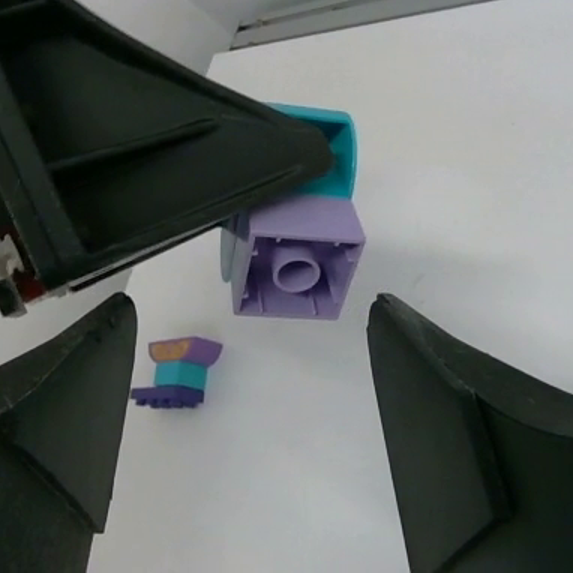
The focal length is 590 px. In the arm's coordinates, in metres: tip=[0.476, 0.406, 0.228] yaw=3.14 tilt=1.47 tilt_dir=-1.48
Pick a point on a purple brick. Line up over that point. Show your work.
Purple brick: pixel (300, 243)
Going straight down, the gripper lands at: (251, 309)
Offset right in the picture ~ 0.006 m
Offset up in the picture ~ 0.023 m
Picture right, in the arm's axes = (cos(yaw), sin(yaw)) = (cos(3.14), sin(3.14)) = (-1.000, 0.002)
Picture up, in the arm's axes = (-sin(yaw), cos(yaw)) = (-0.002, -1.000)
Move = offset right * picture right + offset up * picture up = 0.006 * (-1.000, 0.002) + 0.023 * (-0.002, -1.000) = (-0.006, -0.023) m
Target = tip + move = (0.476, 0.406) + (-0.006, -0.023) = (0.470, 0.383) m
Length of the move = sqrt((-0.006)**2 + (-0.023)**2) = 0.024 m
Lined up before the move (within 0.02 m)? 0.024 >= 0.02, so no
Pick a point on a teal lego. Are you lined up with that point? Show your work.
Teal lego: pixel (336, 123)
Going straight down, the gripper lands at: (251, 309)
Offset right in the picture ~ 0.021 m
Offset up in the picture ~ 0.060 m
Picture right, in the arm's axes = (cos(yaw), sin(yaw)) = (cos(3.14), sin(3.14)) = (-1.000, 0.002)
Picture up, in the arm's axes = (-sin(yaw), cos(yaw)) = (-0.002, -1.000)
Move = offset right * picture right + offset up * picture up = 0.021 * (-1.000, 0.002) + 0.060 * (-0.002, -1.000) = (-0.021, -0.060) m
Target = tip + move = (0.476, 0.406) + (-0.021, -0.060) = (0.455, 0.346) m
Length of the move = sqrt((-0.021)**2 + (-0.060)**2) = 0.064 m
Lined up (within 0.02 m)? 0.064 >= 0.02, so no
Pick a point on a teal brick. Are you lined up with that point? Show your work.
Teal brick: pixel (177, 371)
Going straight down, the gripper lands at: (251, 309)
Offset right in the picture ~ -0.274 m
Offset up in the picture ~ 0.100 m (measured in the arm's xy plane; from this camera angle, the point appears below the landing spot)
Picture right, in the arm's axes = (cos(yaw), sin(yaw)) = (cos(3.14), sin(3.14)) = (-1.000, 0.002)
Picture up, in the arm's axes = (-sin(yaw), cos(yaw)) = (-0.002, -1.000)
Move = offset right * picture right + offset up * picture up = -0.274 * (-1.000, 0.002) + 0.100 * (-0.002, -1.000) = (0.274, -0.101) m
Target = tip + move = (0.476, 0.406) + (0.274, -0.101) = (0.750, 0.305) m
Length of the move = sqrt(0.274**2 + (-0.101)**2) = 0.292 m
Lined up (within 0.02 m)? 0.292 >= 0.02, so no
